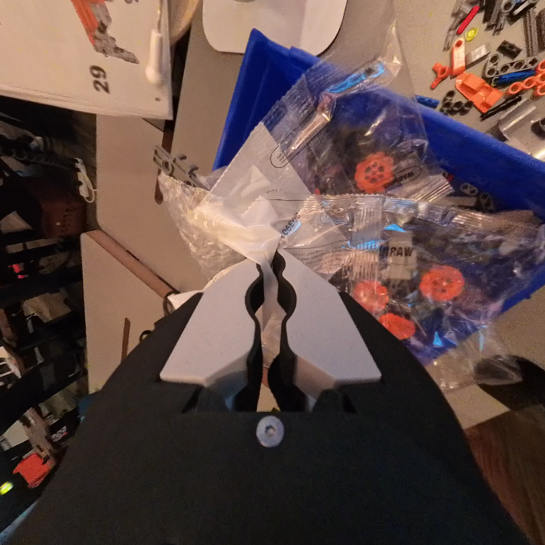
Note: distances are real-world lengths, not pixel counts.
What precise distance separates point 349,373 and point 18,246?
12.287 feet

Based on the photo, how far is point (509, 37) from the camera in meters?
0.18

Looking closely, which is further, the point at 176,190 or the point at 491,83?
the point at 491,83

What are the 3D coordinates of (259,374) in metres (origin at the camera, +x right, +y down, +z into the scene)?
(-0.021, 0.164, 0.365)

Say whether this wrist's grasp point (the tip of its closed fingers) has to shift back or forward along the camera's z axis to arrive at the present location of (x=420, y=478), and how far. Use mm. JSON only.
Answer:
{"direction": "back", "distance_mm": 109}

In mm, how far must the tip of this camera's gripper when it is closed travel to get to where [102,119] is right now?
470

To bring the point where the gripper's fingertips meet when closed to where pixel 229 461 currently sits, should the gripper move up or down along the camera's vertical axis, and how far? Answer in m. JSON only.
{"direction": "down", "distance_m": 0.052}

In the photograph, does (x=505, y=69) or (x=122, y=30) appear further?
(x=505, y=69)

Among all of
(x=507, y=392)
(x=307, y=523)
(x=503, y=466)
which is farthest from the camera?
(x=503, y=466)

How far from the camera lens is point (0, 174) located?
1.88 m

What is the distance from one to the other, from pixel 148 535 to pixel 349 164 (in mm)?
206

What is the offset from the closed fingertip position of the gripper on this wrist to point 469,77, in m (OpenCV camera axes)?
(0.165, -0.148, 0.040)

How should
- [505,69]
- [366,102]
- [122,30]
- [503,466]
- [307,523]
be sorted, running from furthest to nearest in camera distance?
[503,466] > [505,69] > [366,102] > [122,30] > [307,523]

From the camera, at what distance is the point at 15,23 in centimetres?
11.0

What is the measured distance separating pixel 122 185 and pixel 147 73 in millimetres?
383

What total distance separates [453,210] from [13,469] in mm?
6739

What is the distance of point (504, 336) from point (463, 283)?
17.6cm

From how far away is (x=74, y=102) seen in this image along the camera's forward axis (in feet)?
0.45

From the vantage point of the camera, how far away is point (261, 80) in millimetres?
198

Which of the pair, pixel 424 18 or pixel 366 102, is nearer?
pixel 366 102

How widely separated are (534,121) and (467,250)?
15.3 centimetres

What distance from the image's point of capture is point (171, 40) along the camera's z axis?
0.434ft

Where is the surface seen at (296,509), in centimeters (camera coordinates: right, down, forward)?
(0.4, 4.1, 3.9)

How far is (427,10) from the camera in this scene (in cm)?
19.4

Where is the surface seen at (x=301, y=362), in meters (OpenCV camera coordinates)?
(0.009, 0.027, 0.068)

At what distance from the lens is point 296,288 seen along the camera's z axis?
0.319ft

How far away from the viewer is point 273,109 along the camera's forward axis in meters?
0.15
